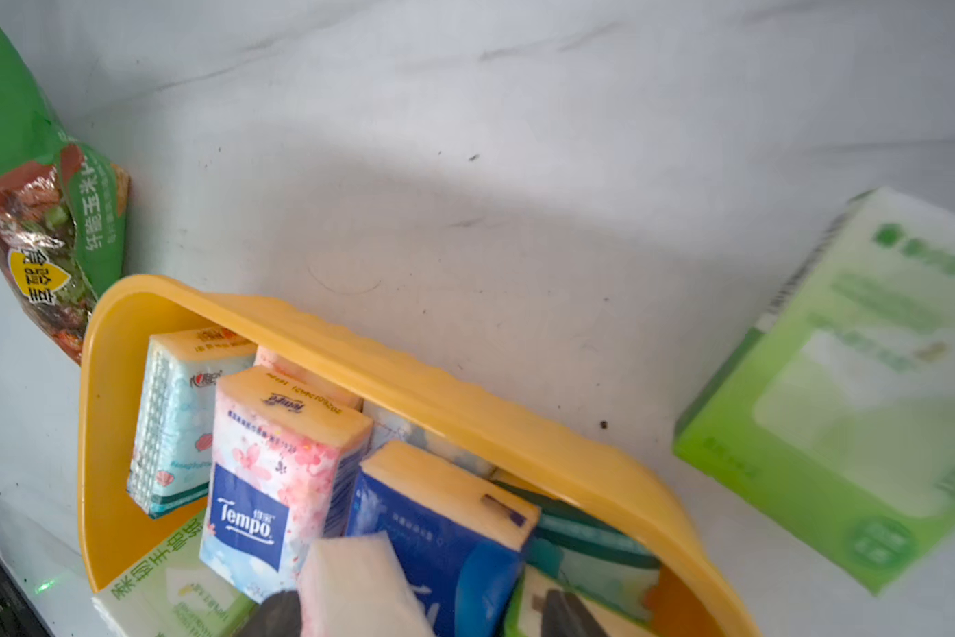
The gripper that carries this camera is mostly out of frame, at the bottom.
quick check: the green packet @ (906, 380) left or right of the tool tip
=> Right, I think.
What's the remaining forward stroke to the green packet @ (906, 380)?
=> 2.4cm more.
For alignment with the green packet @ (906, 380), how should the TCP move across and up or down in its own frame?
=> The gripper should go 10.3cm to the right and 4.0cm up.
